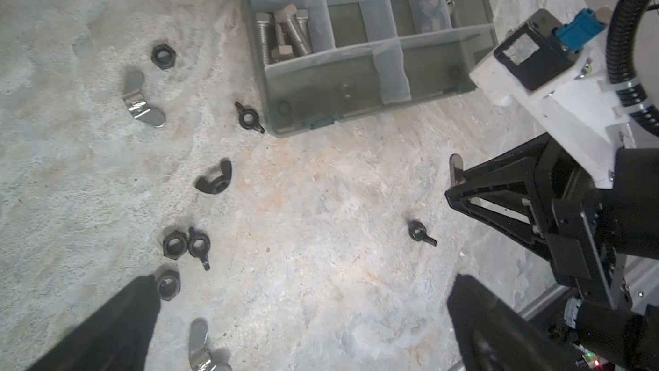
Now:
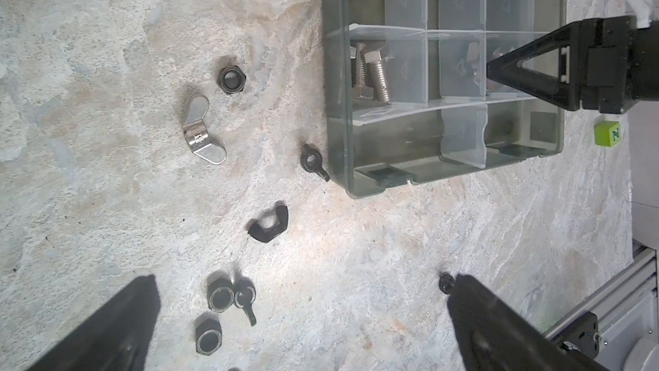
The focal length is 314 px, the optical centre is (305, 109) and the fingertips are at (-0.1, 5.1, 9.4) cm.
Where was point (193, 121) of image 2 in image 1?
[131, 92]
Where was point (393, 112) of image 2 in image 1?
[311, 62]
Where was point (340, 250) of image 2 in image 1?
[292, 201]
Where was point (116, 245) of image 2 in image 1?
[78, 204]
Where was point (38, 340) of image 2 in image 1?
[17, 290]
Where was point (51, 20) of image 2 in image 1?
[14, 29]
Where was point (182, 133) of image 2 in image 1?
[125, 104]
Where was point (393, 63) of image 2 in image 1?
[310, 22]
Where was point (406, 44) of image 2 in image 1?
[314, 2]
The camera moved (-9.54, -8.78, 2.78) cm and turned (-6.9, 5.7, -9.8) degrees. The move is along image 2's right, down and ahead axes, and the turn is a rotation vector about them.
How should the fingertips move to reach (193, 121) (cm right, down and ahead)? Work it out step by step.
In image 1: (131, 92)
Lens distortion: small
Without the rotation = (131, 92) rotated by (6.9, -5.7, 9.8) degrees = (93, 17)
Parallax in y = 17 - 121 = -104 px
Pixels from centre = 17 - 109 = -92 px
Depth = (focal length * move down - pixels from centre * move ahead) / parallax = (314 * (-8.78) - (-92) * 2.78) / (-104) = (-2756.92 - (-255.76)) / (-104) = -2501.16 / (-104) = 24.0 cm
Right of the camera = (x - centre x) * depth / focal length = (193 - 305) * 24.0 / 314 = -8.6 cm
Down from the camera = (y - centre y) * depth / focal length = (121 - 109) * 24.0 / 314 = 0.9 cm
Offset = (right, down, depth) - fingertips = (-8.6, 0.9, 24.0) - (-0.1, 5.1, 9.4) = (-8.5, -4.2, 14.6) cm
If I closed now, would that point be between the fingertips? no
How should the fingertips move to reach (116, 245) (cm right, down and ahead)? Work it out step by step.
In image 1: (78, 204)
Lens distortion: small
Without the rotation = (78, 204) rotated by (6.9, -5.7, 9.8) degrees = (22, 126)
Parallax in y = 126 - 245 = -119 px
Pixels from centre = 126 - 109 = 17 px
Depth = (focal length * move down - pixels from centre * move ahead) / parallax = (314 * (-8.78) - 17 * 2.78) / (-119) = (-2756.92 - 47.26) / (-119) = -2804.18 / (-119) = 23.6 cm
Right of the camera: about -14.2 cm
Down from the camera: about 9.5 cm
Offset = (right, down, depth) - fingertips = (-14.2, 9.5, 23.6) - (-0.1, 5.1, 9.4) = (-14.1, 4.4, 14.2) cm
If I closed now, would that point be between the fingertips? no
